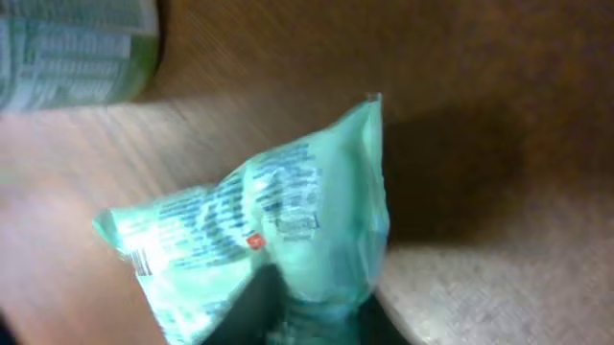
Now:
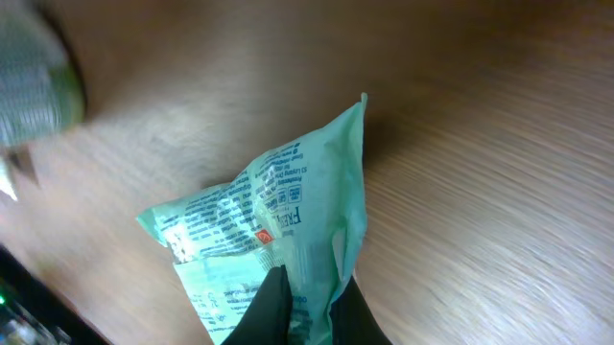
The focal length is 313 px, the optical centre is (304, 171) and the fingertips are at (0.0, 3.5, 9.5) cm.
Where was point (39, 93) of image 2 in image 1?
[110, 67]
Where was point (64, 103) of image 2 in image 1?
[129, 81]
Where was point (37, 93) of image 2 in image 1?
[108, 66]
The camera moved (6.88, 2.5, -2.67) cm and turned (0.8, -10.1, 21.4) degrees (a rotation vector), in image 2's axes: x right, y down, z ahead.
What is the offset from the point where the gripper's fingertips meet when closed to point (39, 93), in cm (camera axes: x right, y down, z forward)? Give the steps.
Match in image 1: (110, 67)
Lens distortion: small
Without the rotation = (110, 67) rotated by (-0.8, 10.1, -21.4) degrees = (158, 142)
Parallax in x = 158 - 39 = 119 px
Pixels from centre = 158 - 304 = -146 px
Depth = (focal length · move right - pixels from centre · move ahead) / parallax = (313 · 6.88 - (-146) · (-2.67)) / 119 = (2153.44 - 389.82) / 119 = 1763.62 / 119 = 14.8 cm
Right of the camera ≈ -12.7 cm
Down from the camera ≈ -3.8 cm
Offset = (right, down, depth) - fingertips = (-12.7, -3.8, 14.8) - (0.0, 3.5, 9.5) = (-12.7, -7.3, 5.3) cm
Would the fingertips close on that exact spot? no
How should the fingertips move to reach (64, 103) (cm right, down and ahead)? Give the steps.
Match in image 1: (129, 81)
Lens distortion: small
Without the rotation = (129, 81) rotated by (-0.8, 10.1, -21.4) degrees = (177, 147)
Parallax in x = 177 - 64 = 113 px
Pixels from centre = 177 - 304 = -127 px
Depth = (focal length · move right - pixels from centre · move ahead) / parallax = (313 · 6.88 - (-127) · (-2.67)) / 113 = (2153.44 - 339.09) / 113 = 1814.35 / 113 = 16.1 cm
Right of the camera = (x - centre x) · depth / focal length = (64 - 304) · 16.1 / 313 = -12.3 cm
Down from the camera = (y - centre y) · depth / focal length = (103 - 171) · 16.1 / 313 = -3.5 cm
Offset = (right, down, depth) - fingertips = (-12.3, -3.5, 16.1) - (0.0, 3.5, 9.5) = (-12.3, -7.0, 6.6) cm
Would the fingertips close on that exact spot? no
